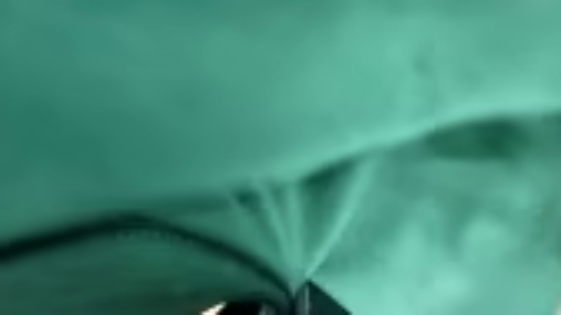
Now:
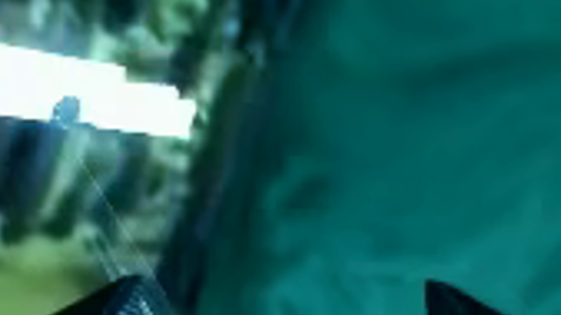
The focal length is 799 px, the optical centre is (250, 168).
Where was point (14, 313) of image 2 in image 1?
out of view
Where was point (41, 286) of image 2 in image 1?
out of view
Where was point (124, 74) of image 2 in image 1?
out of view
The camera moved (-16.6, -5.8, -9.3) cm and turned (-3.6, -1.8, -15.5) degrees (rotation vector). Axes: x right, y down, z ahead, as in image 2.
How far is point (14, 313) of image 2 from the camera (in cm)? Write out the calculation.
Match in image 1: out of view, so can't triangulate
Depth by eye: about 16.7 cm
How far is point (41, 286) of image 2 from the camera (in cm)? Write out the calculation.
Match in image 1: out of view, so can't triangulate
Depth by eye: about 16.7 cm
